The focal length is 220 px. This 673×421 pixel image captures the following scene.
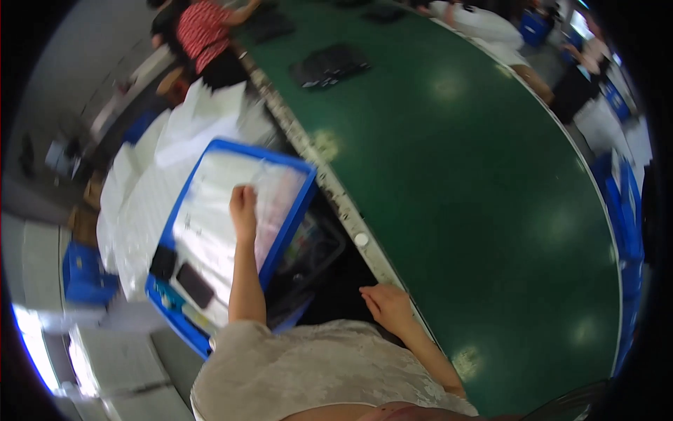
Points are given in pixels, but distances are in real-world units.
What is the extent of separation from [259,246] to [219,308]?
246mm

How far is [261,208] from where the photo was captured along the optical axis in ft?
1.481

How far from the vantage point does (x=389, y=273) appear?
440 millimetres

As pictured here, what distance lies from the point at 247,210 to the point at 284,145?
0.427m

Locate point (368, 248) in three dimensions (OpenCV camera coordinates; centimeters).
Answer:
(8.3, 7.4, 46.2)

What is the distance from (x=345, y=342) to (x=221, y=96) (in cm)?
97.4

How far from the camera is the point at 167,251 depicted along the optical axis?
0.537 metres

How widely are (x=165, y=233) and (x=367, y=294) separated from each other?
0.629 metres

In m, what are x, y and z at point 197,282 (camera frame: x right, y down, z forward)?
(-0.391, 0.200, 0.523)

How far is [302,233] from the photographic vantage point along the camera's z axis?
713 millimetres

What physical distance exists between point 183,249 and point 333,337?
0.519m

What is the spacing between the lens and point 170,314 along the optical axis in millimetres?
470

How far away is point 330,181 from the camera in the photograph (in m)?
0.516

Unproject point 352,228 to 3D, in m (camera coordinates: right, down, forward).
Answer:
(0.050, 0.032, 0.480)

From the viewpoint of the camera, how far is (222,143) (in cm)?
60.4

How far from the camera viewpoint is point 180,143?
639 mm

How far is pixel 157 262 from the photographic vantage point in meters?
0.526
